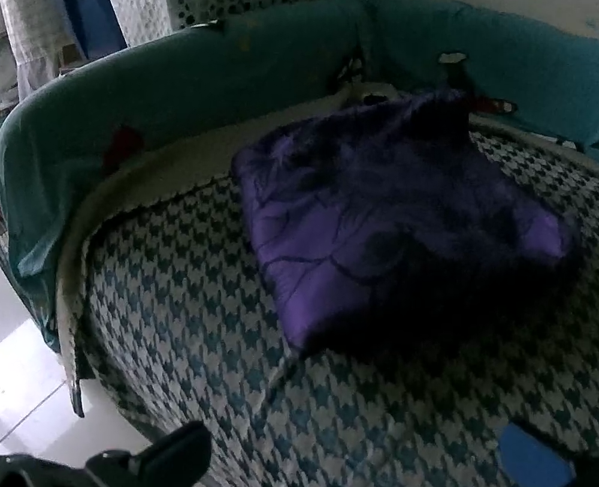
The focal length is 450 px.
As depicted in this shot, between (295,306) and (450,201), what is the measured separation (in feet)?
0.510

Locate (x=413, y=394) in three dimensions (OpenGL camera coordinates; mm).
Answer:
(74, -99, -272)

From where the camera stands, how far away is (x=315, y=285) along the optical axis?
0.924 feet

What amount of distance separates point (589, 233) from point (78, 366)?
582 mm

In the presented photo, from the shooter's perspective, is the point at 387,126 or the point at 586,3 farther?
the point at 586,3

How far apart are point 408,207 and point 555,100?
37.4 cm

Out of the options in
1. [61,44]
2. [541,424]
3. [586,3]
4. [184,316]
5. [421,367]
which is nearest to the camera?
[541,424]

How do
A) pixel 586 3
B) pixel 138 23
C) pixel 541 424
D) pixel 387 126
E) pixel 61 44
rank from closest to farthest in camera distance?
pixel 541 424 < pixel 387 126 < pixel 586 3 < pixel 138 23 < pixel 61 44

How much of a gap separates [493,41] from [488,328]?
1.521 feet

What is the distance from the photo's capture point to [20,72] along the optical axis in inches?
41.95

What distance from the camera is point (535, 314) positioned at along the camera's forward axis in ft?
1.036

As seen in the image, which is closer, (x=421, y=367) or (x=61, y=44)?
(x=421, y=367)

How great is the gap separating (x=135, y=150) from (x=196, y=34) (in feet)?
0.532

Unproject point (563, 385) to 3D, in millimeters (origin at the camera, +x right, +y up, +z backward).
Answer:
(185, -96, -260)

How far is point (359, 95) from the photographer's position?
65.2 centimetres

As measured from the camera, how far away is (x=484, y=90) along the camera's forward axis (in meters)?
0.589

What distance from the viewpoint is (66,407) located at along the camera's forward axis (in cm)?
68.2

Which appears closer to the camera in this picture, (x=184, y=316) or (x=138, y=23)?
(x=184, y=316)

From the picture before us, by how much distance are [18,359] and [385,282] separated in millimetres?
860

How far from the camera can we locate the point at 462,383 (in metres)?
0.274

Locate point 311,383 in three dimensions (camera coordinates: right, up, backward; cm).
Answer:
(0.7, -9.4, -28.9)

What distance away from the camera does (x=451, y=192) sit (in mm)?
350

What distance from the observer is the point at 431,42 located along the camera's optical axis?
2.042 ft
